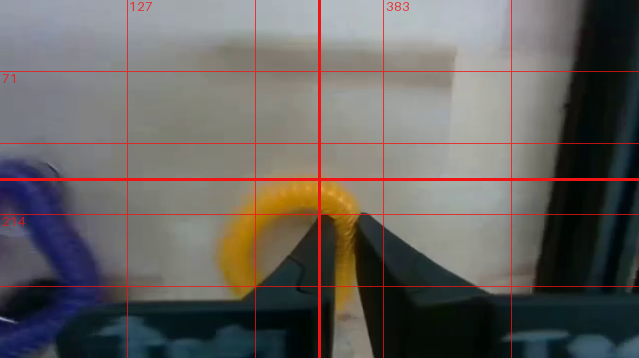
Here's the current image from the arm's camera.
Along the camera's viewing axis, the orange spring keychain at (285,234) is 121 millimeters out.
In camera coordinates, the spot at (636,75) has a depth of 116 millimeters.
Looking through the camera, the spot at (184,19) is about 102 millimeters away.
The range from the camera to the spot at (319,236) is 87 millimeters.
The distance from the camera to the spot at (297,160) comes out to 116 millimeters.
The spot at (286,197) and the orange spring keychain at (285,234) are 16 millimeters apart.
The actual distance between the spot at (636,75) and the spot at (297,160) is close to 125 millimeters.
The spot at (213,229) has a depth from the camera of 116 millimeters.
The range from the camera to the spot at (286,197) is 113 millimeters.
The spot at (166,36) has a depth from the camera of 102 millimeters.
